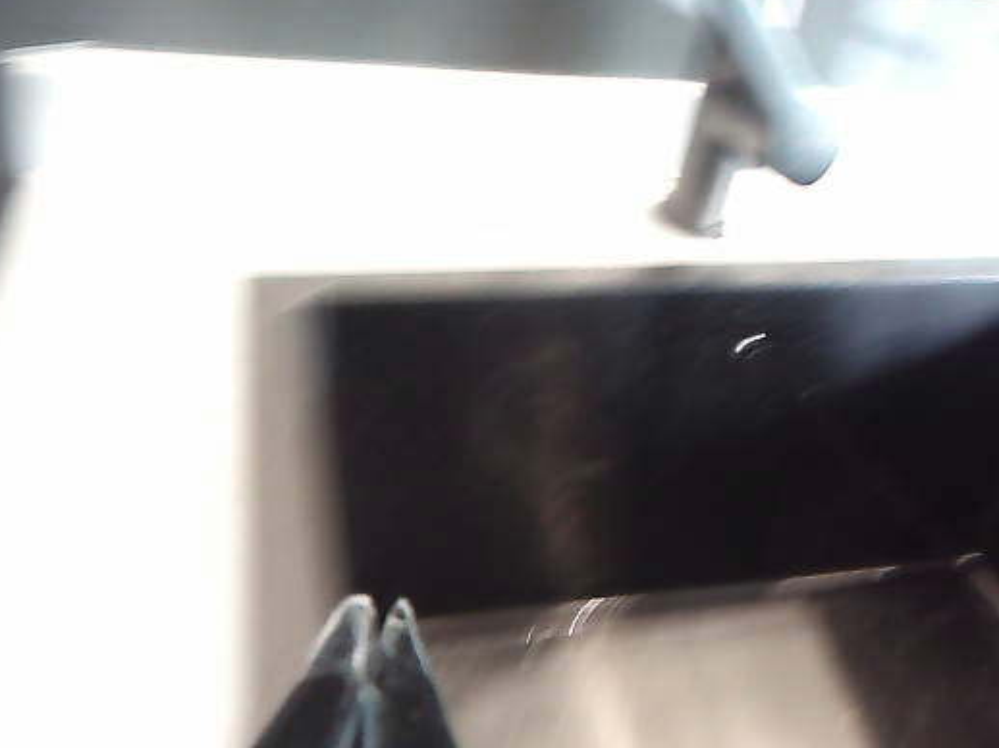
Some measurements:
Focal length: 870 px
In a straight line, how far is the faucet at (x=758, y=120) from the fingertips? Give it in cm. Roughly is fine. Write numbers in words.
thirty-four centimetres
